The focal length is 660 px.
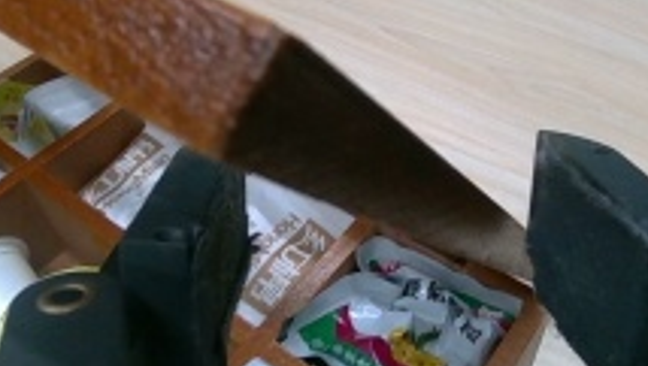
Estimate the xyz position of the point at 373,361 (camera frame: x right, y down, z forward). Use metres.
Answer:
(0.015, 0.054, 0.204)

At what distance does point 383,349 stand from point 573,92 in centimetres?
20.8

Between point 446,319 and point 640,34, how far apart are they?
0.253 metres

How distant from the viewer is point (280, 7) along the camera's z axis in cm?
41.8

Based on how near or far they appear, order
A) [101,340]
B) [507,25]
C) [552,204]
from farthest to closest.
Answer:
[507,25], [552,204], [101,340]

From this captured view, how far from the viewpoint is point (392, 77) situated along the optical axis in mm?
366

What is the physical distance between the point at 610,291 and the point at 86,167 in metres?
0.243

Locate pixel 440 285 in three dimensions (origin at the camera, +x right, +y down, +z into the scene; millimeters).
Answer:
(39, 34, 224)

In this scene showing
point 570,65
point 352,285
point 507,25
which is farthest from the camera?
point 507,25

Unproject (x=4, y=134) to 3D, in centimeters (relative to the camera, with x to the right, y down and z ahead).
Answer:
(-14.9, -2.3, 30.8)

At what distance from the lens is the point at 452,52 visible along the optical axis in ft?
1.233

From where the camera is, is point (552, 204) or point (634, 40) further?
point (634, 40)

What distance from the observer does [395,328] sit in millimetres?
212

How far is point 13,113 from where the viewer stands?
30.7 cm

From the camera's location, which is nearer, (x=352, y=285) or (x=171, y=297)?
(x=171, y=297)

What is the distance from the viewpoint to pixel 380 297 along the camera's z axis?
0.222 metres

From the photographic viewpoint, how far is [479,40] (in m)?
0.381

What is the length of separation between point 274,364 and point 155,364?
13.0 centimetres

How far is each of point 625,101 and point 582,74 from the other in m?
0.028

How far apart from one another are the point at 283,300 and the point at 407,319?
0.040m

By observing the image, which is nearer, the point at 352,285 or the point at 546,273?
the point at 546,273

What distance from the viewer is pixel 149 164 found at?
0.282 meters

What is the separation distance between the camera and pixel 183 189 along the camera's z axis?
8.2 centimetres
